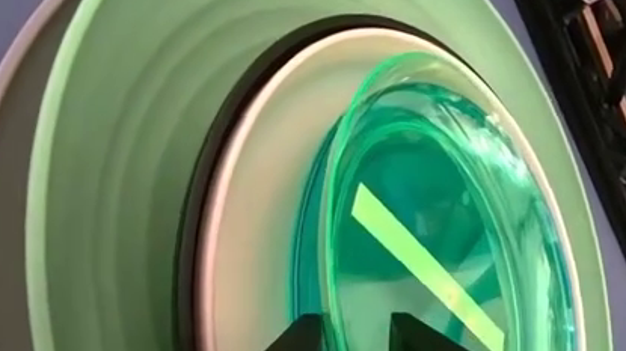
What lateral offset separates the green plate seen at column 171, row 30 from the gripper's fingertips?
A. left by 5 centimetres
B. right by 5 centimetres
A. left by 5 centimetres
Is the green plate seen at column 171, row 30 beyond where the jaws end up after a 8 centimetres advance along their pointing direction?
A. Yes
B. No
B. No
wrist view, fingers at the green plate seen at column 171, row 30, up or down?
A. down
B. up
B. up
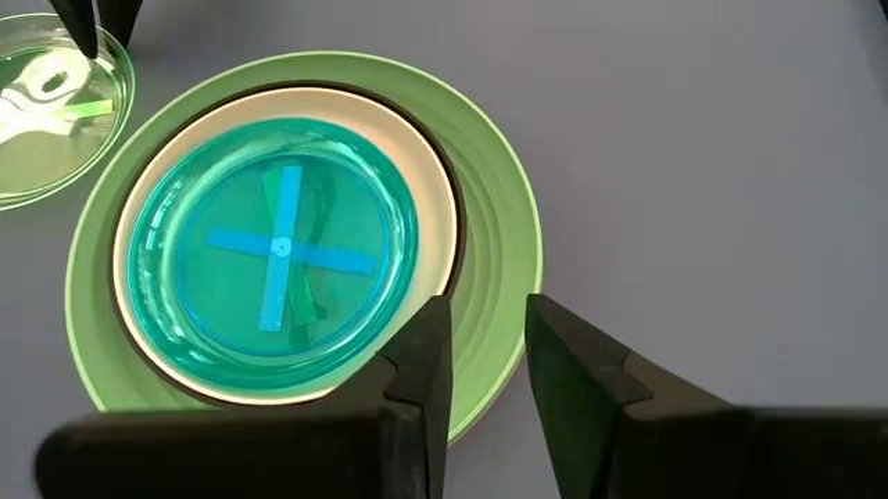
What lateral offset separates the green plate seen at column 501, row 276 from the gripper's fingertips?
A. left by 2 centimetres
B. right by 2 centimetres
B. right by 2 centimetres
Is the green plate seen at column 501, row 276 beyond where the jaws end up after a 30 centimetres advance along their pointing direction?
A. Yes
B. No
B. No
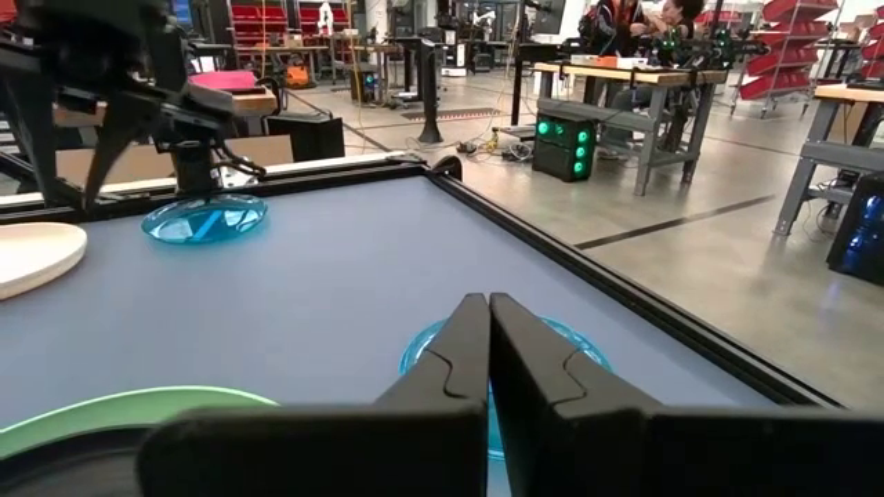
What lateral offset separates the green plate seen at column 136, row 407 from the gripper's fingertips?
A. right by 21 centimetres
B. left by 21 centimetres
B. left by 21 centimetres
Is the green plate seen at column 136, row 407 beyond where the jaws end up after a 20 centimetres advance along their pointing direction?
A. Yes
B. No
B. No
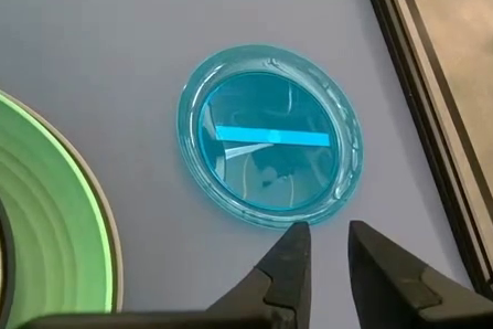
What lateral offset separates the green plate seen at column 64, row 236 from the gripper's fingertips?
A. right by 14 centimetres
B. left by 14 centimetres
B. left by 14 centimetres
Is the green plate seen at column 64, row 236 beyond where the jaws end up after a 6.1 centimetres advance along their pointing direction?
A. Yes
B. No
A. Yes
